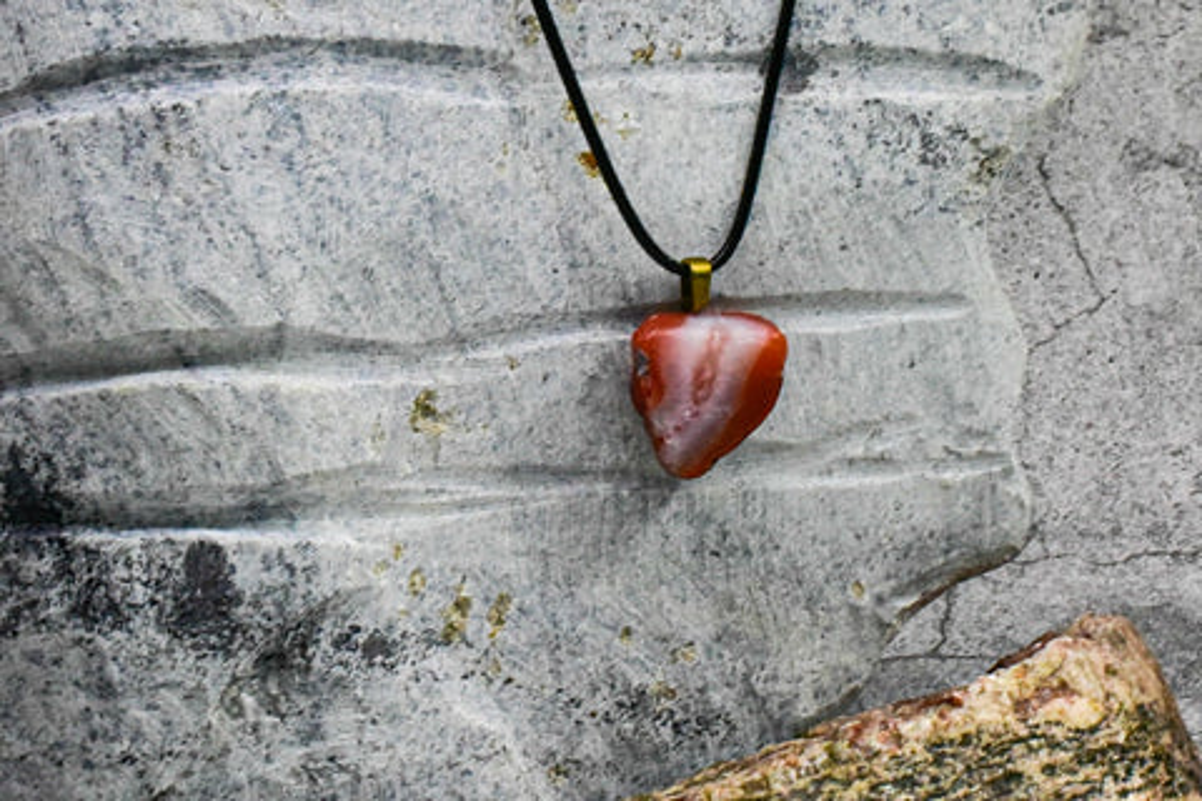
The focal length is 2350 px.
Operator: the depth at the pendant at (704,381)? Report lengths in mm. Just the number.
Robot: 385
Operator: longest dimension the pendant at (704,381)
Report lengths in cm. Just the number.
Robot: 3.5
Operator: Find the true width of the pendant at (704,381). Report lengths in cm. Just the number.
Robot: 2.5
